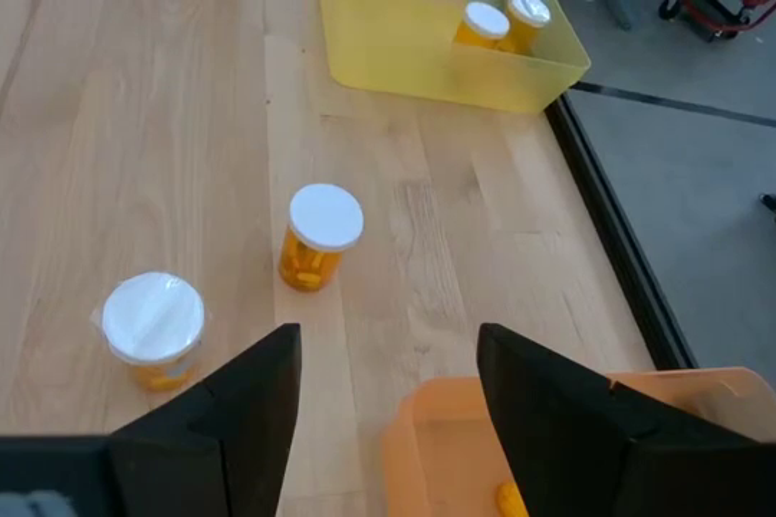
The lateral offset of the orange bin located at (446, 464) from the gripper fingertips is 0.052 meters to the right.
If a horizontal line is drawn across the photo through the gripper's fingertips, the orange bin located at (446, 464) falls below it.
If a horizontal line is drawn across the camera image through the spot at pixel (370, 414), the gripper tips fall above it.
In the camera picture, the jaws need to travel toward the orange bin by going down.
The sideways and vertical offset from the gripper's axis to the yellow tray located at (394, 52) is 0.033 meters to the right and 0.084 meters up.
